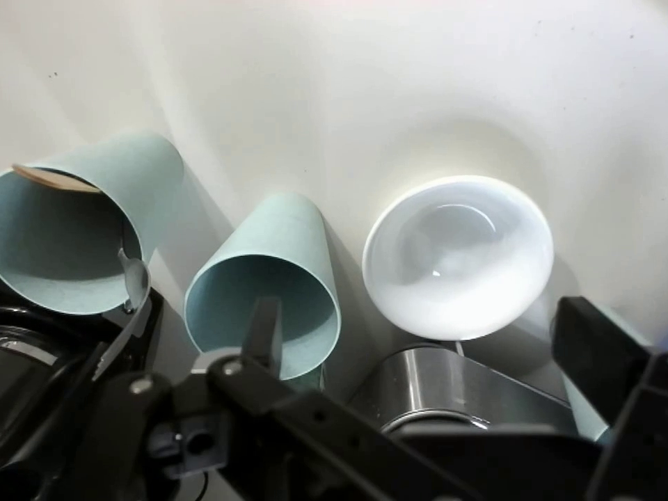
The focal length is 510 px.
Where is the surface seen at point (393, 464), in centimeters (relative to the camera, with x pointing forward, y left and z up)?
(7.7, -0.9, -3.2)

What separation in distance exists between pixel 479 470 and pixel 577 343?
0.08m

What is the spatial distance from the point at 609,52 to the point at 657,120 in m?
0.06

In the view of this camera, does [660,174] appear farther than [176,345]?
No

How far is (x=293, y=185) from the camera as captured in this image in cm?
38.2

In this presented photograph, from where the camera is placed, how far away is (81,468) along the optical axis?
8.3 centimetres

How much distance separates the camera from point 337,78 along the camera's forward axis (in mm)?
343

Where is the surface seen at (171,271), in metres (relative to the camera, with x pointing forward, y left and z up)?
(0.426, 0.136, -0.018)

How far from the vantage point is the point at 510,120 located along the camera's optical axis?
35.1 centimetres

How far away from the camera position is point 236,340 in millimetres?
304

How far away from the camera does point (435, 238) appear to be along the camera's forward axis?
394mm

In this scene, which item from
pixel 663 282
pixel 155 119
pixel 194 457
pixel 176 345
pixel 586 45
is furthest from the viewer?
pixel 176 345

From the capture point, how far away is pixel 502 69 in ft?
1.10

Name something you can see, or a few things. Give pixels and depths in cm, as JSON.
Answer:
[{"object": "white bowl", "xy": [458, 261], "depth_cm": 40.2}]

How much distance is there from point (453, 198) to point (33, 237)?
0.899 feet

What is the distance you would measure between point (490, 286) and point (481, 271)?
0.043 feet

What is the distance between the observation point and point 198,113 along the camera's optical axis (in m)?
0.36

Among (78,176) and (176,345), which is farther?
(176,345)
